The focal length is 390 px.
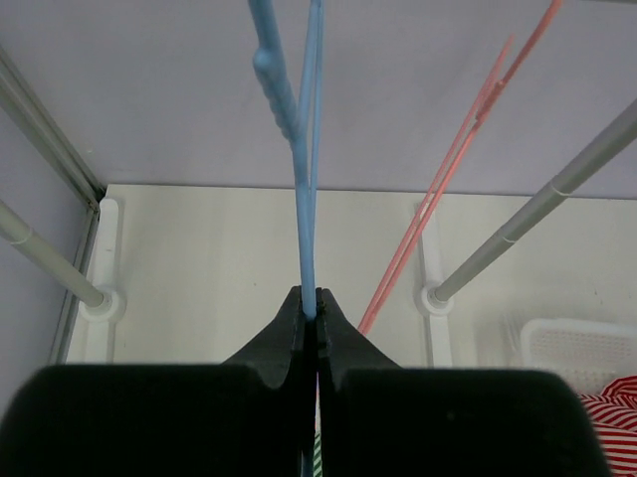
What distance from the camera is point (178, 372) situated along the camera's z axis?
34 mm

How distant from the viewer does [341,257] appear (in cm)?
66.6

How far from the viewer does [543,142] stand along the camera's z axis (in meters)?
0.62

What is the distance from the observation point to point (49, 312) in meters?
0.58

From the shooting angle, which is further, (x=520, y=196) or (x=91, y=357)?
(x=520, y=196)

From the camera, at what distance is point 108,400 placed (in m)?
0.03

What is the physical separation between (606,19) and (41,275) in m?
0.80

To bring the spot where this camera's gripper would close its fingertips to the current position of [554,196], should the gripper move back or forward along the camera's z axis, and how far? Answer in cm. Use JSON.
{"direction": "forward", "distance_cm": 19.2}

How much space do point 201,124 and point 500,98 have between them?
0.42 meters

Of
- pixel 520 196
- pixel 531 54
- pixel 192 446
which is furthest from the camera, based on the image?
pixel 520 196

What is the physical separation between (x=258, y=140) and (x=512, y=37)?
1.181ft

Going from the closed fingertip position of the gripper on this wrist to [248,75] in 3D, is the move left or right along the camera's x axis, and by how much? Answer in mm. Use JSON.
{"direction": "left", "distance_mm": 88}

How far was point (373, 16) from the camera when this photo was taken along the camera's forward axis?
1.374 feet

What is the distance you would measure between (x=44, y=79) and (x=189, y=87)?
0.576 ft

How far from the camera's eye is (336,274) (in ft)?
2.14

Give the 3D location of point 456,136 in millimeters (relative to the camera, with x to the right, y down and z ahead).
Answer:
(209, -162, 593)

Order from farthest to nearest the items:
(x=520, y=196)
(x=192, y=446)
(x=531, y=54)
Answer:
(x=520, y=196), (x=531, y=54), (x=192, y=446)

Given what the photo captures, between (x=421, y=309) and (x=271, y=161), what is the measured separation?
0.35m

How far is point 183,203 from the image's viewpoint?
0.68 meters

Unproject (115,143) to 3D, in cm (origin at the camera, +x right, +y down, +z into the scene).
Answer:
(-31.1, -15.0, 58.6)

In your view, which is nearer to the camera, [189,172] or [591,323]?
[591,323]

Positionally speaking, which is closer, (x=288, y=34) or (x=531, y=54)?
(x=288, y=34)

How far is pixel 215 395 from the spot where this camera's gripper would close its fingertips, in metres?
0.12

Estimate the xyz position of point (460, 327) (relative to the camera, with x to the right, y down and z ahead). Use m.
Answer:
(0.231, 0.141, 0.636)

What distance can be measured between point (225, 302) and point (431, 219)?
38.8 cm

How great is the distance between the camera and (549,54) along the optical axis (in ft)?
1.55

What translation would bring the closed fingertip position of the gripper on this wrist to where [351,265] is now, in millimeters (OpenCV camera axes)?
(56, 21, 512)
